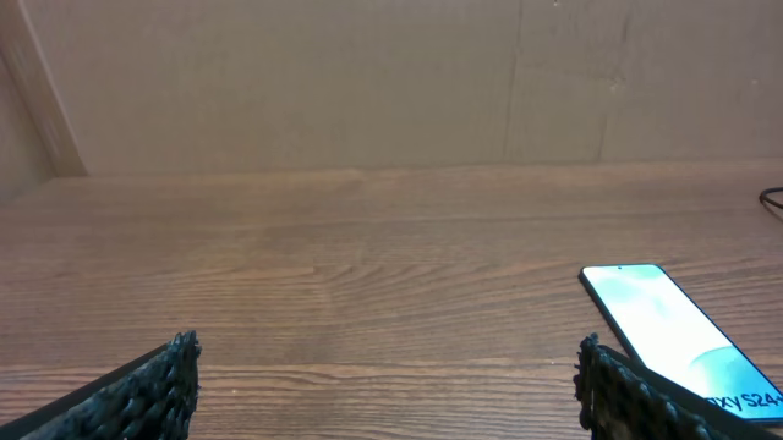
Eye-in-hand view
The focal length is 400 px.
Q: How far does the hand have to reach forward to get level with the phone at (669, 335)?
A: 16 cm or so.
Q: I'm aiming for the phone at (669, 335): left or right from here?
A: Right!
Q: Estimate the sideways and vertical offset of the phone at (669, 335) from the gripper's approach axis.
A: The gripper should go 21 cm to the right and 14 cm down.
